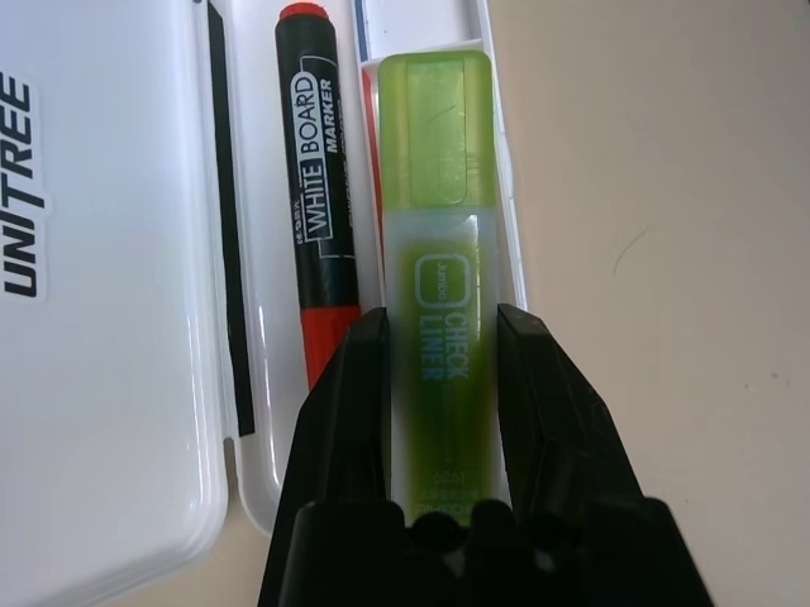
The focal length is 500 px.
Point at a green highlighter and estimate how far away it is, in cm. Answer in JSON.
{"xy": [437, 144], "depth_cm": 10.4}
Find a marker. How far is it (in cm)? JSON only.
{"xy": [305, 32], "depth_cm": 14.7}
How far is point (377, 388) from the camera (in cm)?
8.7
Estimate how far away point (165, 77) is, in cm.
15.0
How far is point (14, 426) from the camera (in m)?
0.11
